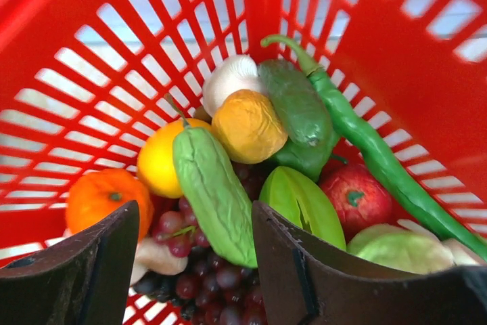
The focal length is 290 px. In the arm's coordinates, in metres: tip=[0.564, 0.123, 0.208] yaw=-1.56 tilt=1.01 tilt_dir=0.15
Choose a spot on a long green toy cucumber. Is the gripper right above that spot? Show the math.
Long green toy cucumber: pixel (214, 189)
Going straight down, the gripper lands at: (215, 203)
Gap right in the picture ≈ -0.001 m
Gap up in the picture ≈ 0.010 m
Picture right, in the arm's axes = (cos(yaw), sin(yaw)) = (cos(-1.56), sin(-1.56)) = (0.011, -1.000)
Picture up, in the arm's axes = (-sin(yaw), cos(yaw)) = (1.000, 0.011)
Move = gap right * picture right + gap up * picture up = -0.001 * (0.011, -1.000) + 0.010 * (1.000, 0.011) = (0.010, 0.001) m
New position = tip + move = (0.564, 0.123) + (0.010, 0.001) = (0.574, 0.124) m
Distance to move = sqrt(0.010^2 + 0.001^2) = 0.010 m
Lined up (within 0.02 m)? 0.010 < 0.02, so yes
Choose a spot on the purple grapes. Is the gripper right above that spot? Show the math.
Purple grapes: pixel (207, 278)
Going straight down, the gripper lands at: (215, 203)
Gap right in the picture ≈ -0.016 m
Gap up in the picture ≈ -0.065 m
Picture right, in the arm's axes = (cos(yaw), sin(yaw)) = (cos(-1.56), sin(-1.56)) = (0.011, -1.000)
Picture up, in the arm's axes = (-sin(yaw), cos(yaw)) = (1.000, 0.011)
Move = gap right * picture right + gap up * picture up = -0.016 * (0.011, -1.000) + (-0.065) * (1.000, 0.011) = (-0.065, 0.015) m
New position = tip + move = (0.564, 0.123) + (-0.065, 0.015) = (0.499, 0.138) m
Distance to move = sqrt((-0.065)^2 + 0.015^2) = 0.067 m
Lined up (within 0.02 m)? 0.067 >= 0.02, so no
